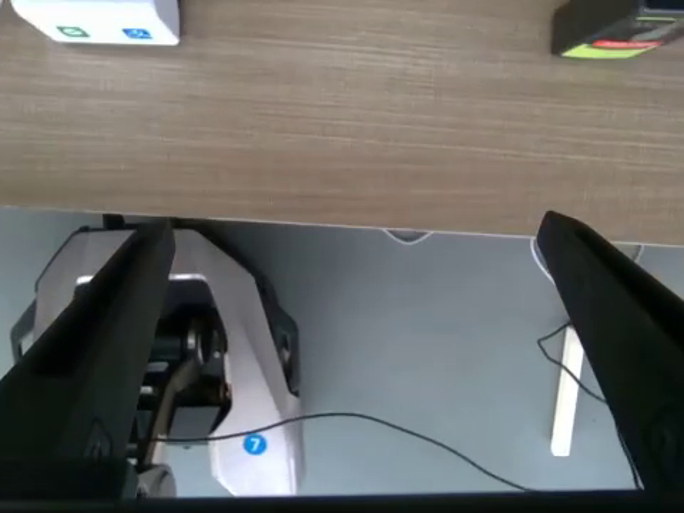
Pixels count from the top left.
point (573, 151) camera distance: 34.5 centimetres.
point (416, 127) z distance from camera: 33.7 centimetres.
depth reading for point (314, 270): 111.4 centimetres.
